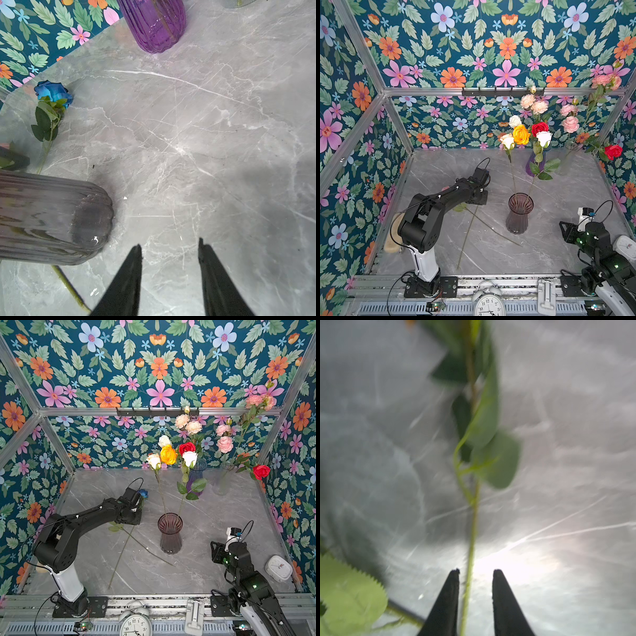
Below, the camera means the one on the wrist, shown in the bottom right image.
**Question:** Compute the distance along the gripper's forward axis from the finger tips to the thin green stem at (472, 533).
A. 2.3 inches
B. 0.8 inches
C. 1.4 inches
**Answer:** C

